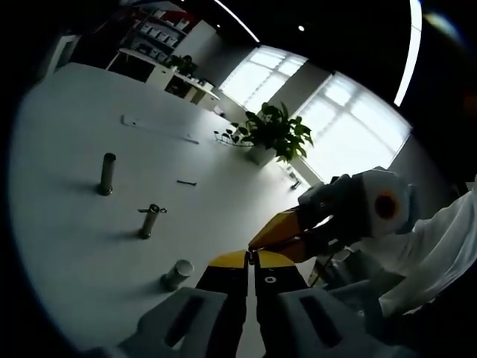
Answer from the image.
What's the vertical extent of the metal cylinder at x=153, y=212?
I'd say 2.5 inches.
